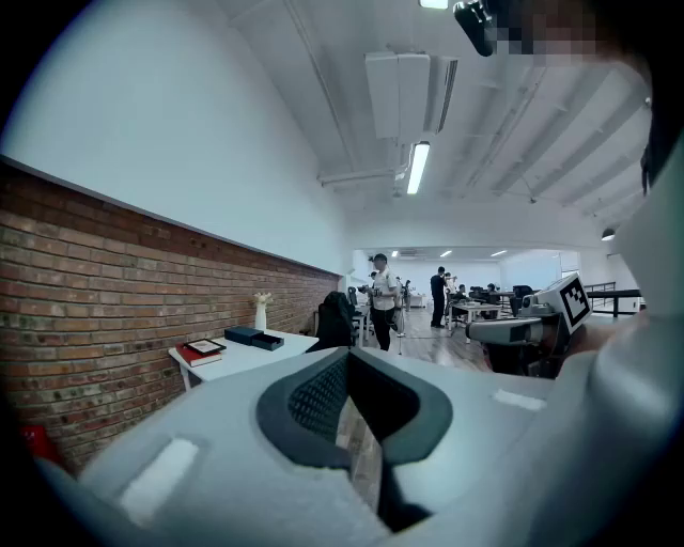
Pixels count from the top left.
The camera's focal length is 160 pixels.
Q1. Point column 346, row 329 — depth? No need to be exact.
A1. Maybe 2.0 m.

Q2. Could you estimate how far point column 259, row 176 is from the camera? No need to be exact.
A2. 1.1 m or so.

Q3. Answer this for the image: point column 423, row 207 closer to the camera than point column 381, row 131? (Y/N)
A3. N

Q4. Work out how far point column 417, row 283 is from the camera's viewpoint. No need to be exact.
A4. 5.0 m from the camera.

